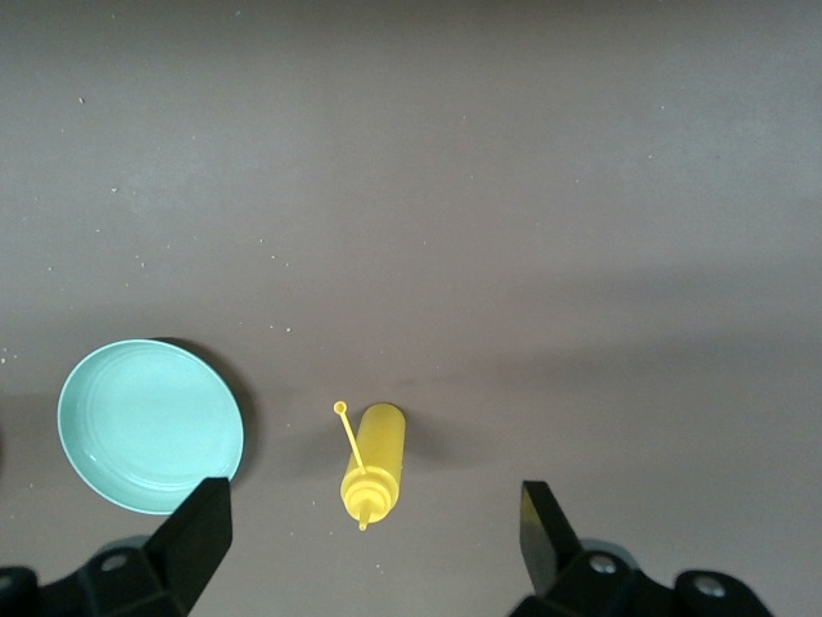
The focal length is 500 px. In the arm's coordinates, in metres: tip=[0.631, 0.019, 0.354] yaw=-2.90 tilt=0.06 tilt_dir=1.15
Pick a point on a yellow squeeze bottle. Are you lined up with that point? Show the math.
Yellow squeeze bottle: at (369, 489)
Going straight down, the gripper lands at: (413, 311)
Offset right in the picture: about -0.032 m
Offset up in the picture: about -0.115 m
Picture right, in the arm's axes = (cos(yaw), sin(yaw)) = (cos(-2.90), sin(-2.90)) = (-0.971, -0.239)
Picture up, in the arm's axes = (-sin(yaw), cos(yaw)) = (0.239, -0.971)
Move = offset right * picture right + offset up * picture up = -0.032 * (-0.971, -0.239) + (-0.115) * (0.239, -0.971) = (0.004, 0.119) m
Goal = tip + move = (0.631, 0.019) + (0.004, 0.119) = (0.635, 0.138) m
Distance to move = sqrt(0.004^2 + 0.119^2) = 0.119 m
Lined up (within 0.02 m)? 0.119 >= 0.02, so no
